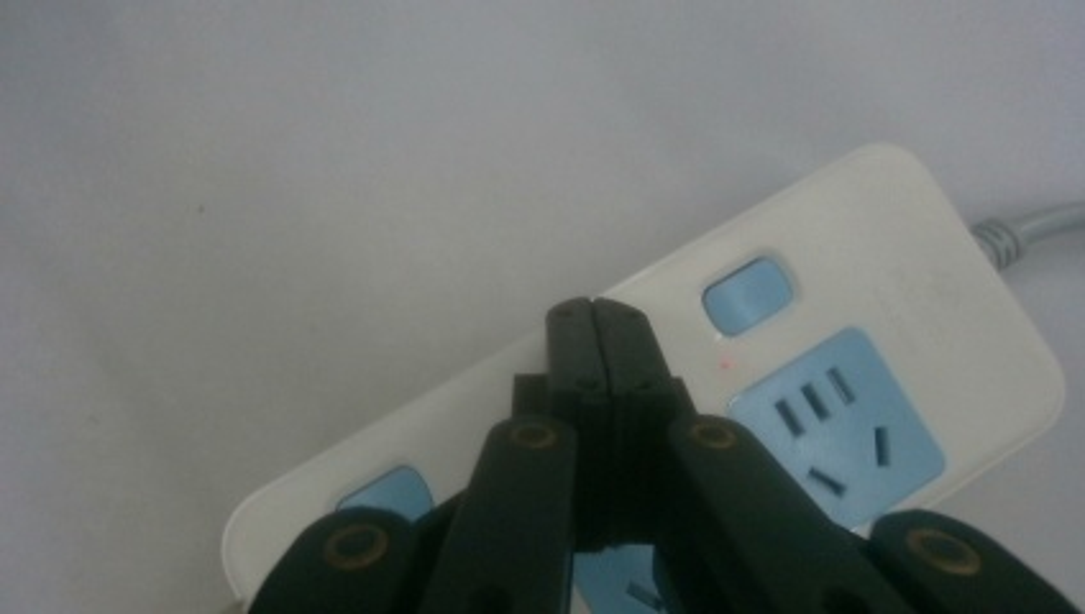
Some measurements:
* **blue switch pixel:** (x=745, y=295)
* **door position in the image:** Door not found
